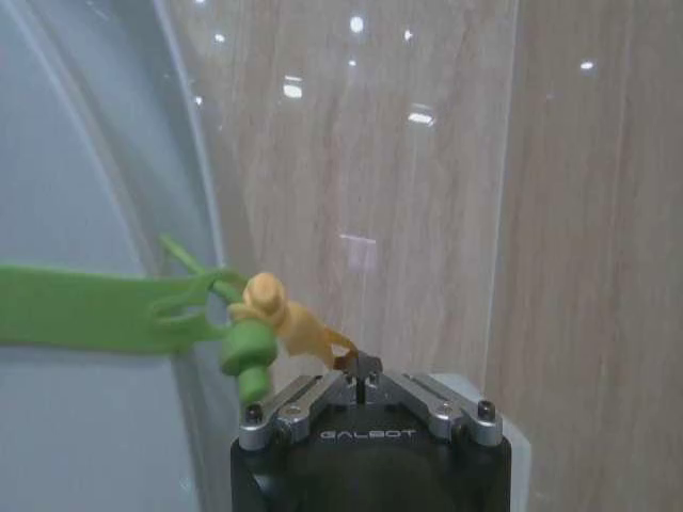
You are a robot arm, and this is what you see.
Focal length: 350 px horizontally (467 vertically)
[request] What's the z-distance of the surface at (286, 116) from the camera?
[reply] 24.3 in.
[request] Give me the range from the camera to the surface at (486, 43).
[reply] 24.3 in.
[request] Not the pixel distance, the real one: how far is the surface at (399, 262) from the surface at (286, 116)?
[reply] 11.0 in.
[request] Using depth, how far is the surface at (456, 81) from the surface at (478, 132)?
[reply] 3.1 in.
[request] what depth is the surface at (478, 132) at
[reply] 24.2 in.
